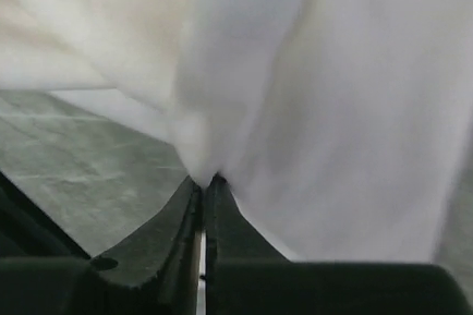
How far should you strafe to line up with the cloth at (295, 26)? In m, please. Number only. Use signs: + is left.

-0.028

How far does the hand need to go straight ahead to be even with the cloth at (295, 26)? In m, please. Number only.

0.027

